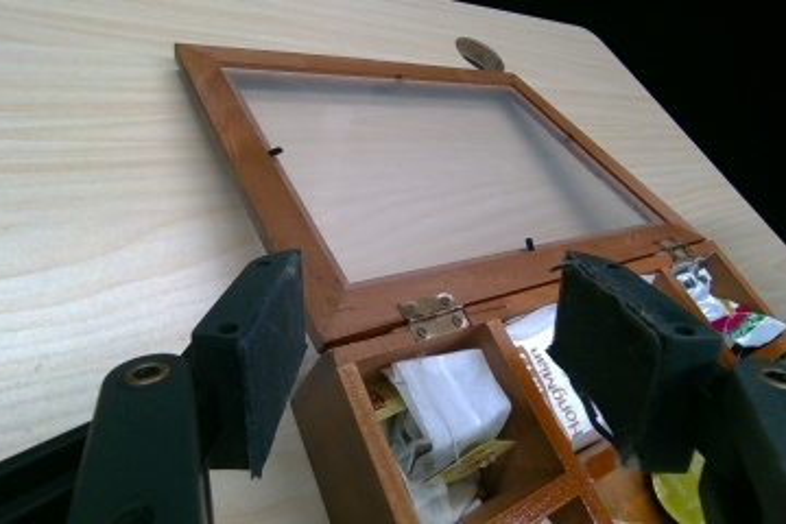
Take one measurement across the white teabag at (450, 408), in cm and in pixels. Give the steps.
True size ≈ 3.5 cm
Opposite edges: (441, 353), (459, 457)
Size in pixels = √((459 - 441)² + (457 - 353)²) = 106 px
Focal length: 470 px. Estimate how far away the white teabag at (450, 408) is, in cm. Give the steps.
Distance from the camera = focal length · true size / size in pixels = 470 · 3.5 / 106 = 15.5 cm
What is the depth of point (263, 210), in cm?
17.8
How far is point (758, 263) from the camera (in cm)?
41.6
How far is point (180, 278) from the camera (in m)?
0.19
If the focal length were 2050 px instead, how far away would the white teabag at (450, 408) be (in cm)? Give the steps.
Distance from the camera = focal length · true size / size in pixels = 2050 · 3.5 / 106 = 67.7 cm
